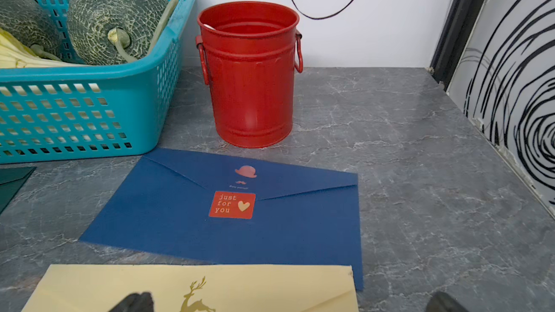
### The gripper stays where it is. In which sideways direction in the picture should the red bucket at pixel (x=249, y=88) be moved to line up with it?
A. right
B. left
A. right

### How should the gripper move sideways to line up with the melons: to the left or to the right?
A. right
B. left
B. left

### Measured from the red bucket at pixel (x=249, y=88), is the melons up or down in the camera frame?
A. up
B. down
A. up

